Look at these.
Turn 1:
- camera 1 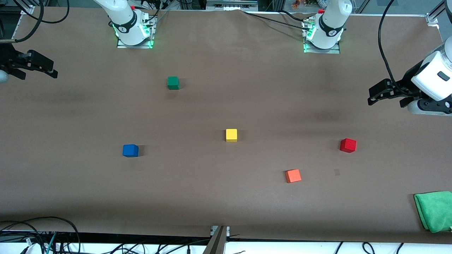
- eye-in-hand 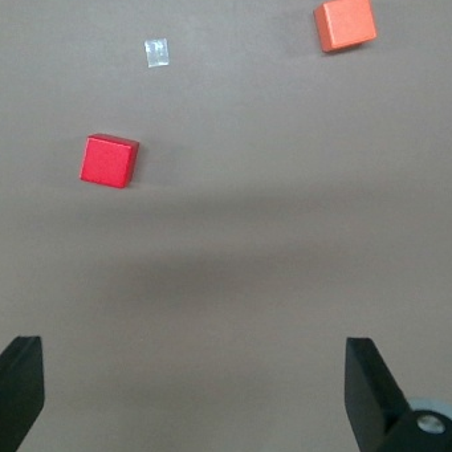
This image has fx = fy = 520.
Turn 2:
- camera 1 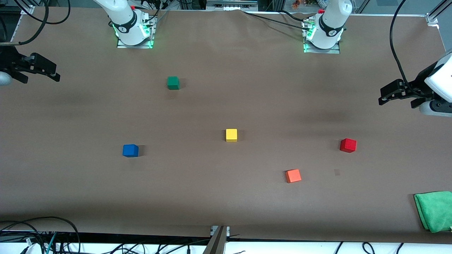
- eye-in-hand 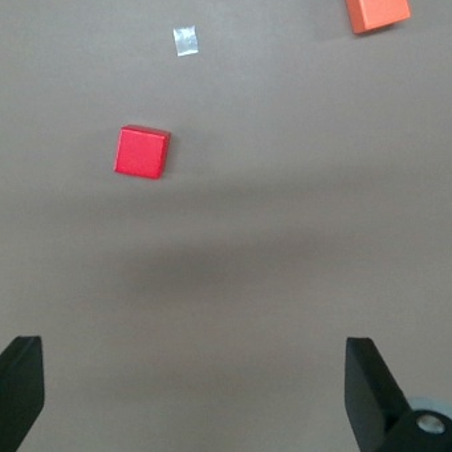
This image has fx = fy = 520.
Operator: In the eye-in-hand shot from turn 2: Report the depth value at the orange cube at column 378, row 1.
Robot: 20.9 inches
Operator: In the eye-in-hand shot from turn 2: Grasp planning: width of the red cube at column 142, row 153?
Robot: 2.1 inches
